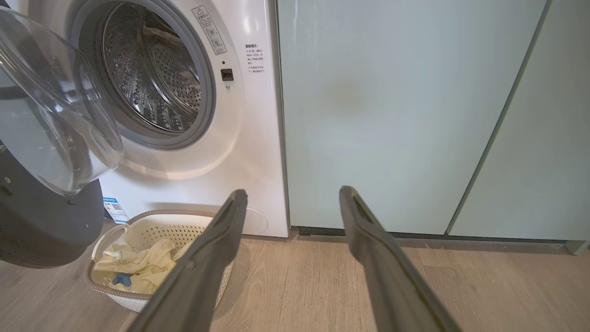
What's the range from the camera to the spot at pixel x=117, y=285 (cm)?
The spot at pixel x=117, y=285 sits 49.0 cm from the camera.
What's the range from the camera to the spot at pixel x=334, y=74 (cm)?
The distance from the camera to the spot at pixel x=334, y=74 is 40.9 cm.
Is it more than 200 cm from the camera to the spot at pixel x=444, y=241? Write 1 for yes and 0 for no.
0
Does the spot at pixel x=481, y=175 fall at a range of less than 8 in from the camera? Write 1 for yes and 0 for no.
0
